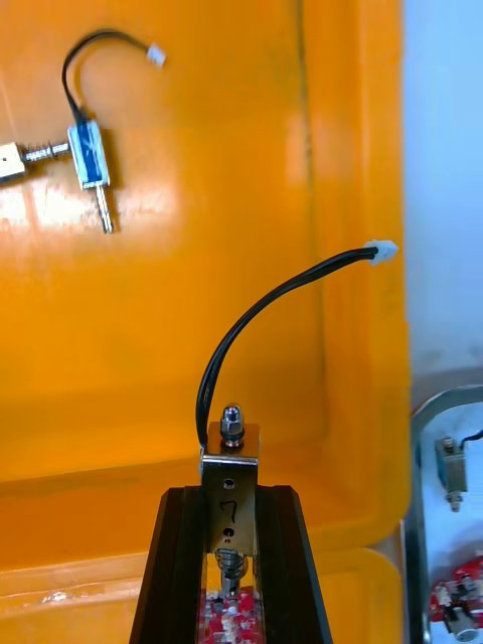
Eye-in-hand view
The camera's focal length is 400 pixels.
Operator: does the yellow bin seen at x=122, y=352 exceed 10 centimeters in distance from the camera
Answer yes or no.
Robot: Yes.
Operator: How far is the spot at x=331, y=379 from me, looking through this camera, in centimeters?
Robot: Around 23.4 centimeters.
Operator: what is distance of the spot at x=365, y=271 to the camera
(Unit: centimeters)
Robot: Around 16.4 centimeters.
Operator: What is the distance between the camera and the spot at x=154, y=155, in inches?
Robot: Around 8.1 inches.
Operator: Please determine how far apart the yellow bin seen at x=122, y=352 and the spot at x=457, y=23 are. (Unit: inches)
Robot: Around 9.8 inches.
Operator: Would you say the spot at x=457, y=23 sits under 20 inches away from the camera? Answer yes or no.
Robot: Yes.
